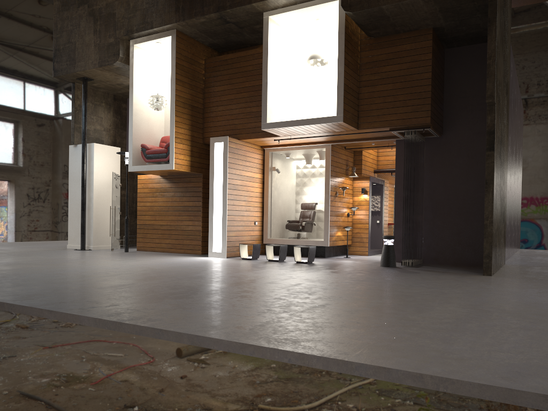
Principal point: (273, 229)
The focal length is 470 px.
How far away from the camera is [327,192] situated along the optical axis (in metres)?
12.5

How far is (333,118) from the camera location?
10.0m

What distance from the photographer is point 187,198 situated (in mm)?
13243

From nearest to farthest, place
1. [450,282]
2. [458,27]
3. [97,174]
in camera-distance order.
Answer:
[450,282]
[458,27]
[97,174]

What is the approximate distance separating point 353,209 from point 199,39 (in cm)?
622

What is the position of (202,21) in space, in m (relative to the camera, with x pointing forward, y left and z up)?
(11.45, 1.73, 5.01)

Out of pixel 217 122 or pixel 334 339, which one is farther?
pixel 217 122

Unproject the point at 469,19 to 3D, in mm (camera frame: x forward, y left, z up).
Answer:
(9519, -3928, 4211)

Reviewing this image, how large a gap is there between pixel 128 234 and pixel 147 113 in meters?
3.44

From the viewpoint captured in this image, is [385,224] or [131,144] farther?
[385,224]

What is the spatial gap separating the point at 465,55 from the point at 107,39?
914 centimetres

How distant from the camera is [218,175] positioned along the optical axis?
39.7 feet

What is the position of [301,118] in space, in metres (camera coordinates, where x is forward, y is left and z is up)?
(12.34, -0.70, 2.88)

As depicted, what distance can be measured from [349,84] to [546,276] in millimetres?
5495

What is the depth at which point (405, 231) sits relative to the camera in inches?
412

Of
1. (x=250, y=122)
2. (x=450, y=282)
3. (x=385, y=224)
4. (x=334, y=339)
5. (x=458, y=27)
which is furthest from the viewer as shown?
(x=385, y=224)

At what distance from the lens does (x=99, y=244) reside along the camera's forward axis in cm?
1442

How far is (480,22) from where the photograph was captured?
9.64 metres

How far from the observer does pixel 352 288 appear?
22.5 ft

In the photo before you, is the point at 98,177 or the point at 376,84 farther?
the point at 98,177

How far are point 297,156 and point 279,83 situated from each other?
3.21 m

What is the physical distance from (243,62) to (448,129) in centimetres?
540

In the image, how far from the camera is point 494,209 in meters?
8.96
